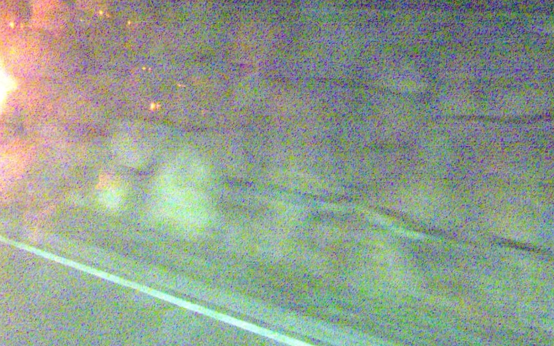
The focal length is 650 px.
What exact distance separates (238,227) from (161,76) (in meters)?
2.03

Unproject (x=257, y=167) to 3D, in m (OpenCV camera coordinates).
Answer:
(-0.18, -0.06, 6.67)

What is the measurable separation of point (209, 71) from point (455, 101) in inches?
112

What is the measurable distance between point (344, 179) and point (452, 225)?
1129mm

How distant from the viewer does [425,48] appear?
5790mm

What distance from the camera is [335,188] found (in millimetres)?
6167

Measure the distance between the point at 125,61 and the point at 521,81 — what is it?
15.6 ft

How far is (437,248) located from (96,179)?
424cm

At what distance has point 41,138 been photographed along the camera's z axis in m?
8.72

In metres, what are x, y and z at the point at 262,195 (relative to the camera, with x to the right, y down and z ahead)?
(-0.13, 0.21, 6.58)

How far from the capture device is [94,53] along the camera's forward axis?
27.6 feet

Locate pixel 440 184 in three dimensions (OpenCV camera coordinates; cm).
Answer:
(140, 10, 552)

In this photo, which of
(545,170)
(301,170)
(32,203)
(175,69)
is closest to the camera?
(545,170)

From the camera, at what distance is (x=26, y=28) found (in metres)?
9.31

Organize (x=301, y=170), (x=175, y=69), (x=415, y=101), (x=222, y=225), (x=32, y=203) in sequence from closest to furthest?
(x=415, y=101) < (x=301, y=170) < (x=222, y=225) < (x=175, y=69) < (x=32, y=203)

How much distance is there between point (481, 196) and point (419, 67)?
50.8 inches

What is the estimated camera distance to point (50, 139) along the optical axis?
8593mm

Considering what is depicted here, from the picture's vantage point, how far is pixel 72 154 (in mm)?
8194

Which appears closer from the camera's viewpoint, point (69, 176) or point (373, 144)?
point (373, 144)

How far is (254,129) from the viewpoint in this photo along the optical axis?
684 centimetres

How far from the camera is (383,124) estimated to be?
602 centimetres

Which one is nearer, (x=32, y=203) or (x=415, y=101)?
(x=415, y=101)

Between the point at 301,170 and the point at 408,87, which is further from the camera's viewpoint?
the point at 301,170
